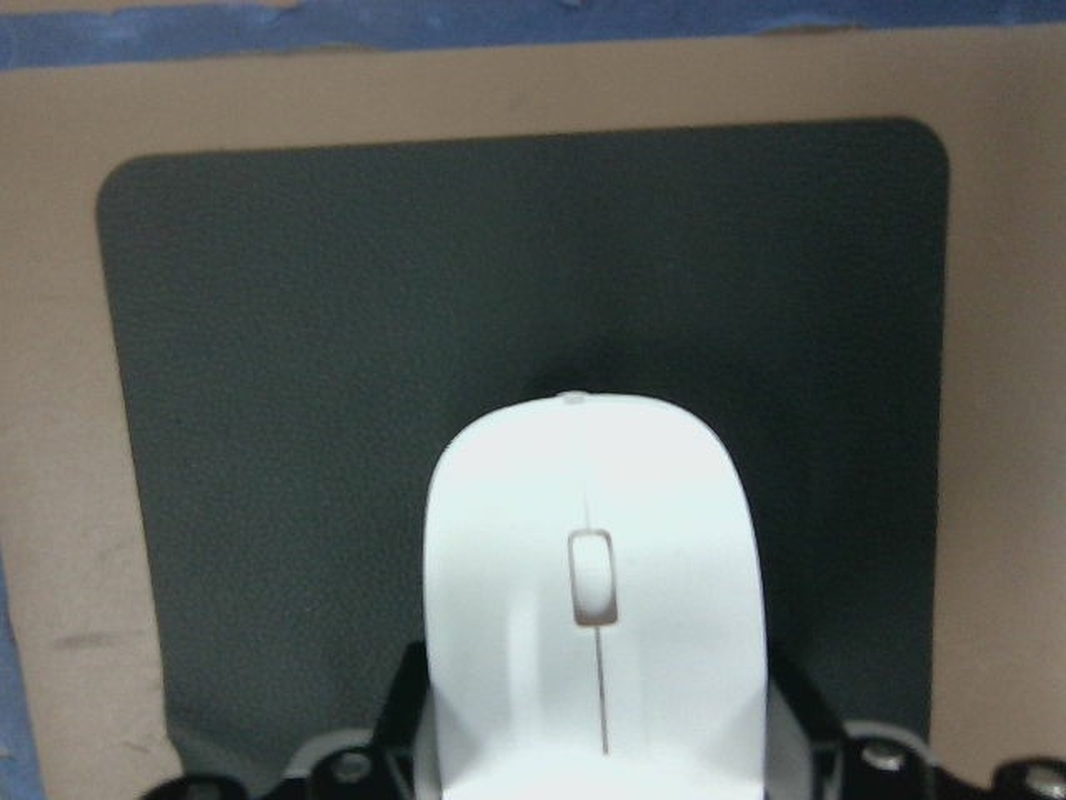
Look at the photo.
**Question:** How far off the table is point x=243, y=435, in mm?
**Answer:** 0 millimetres

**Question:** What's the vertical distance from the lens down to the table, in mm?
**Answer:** 152 millimetres

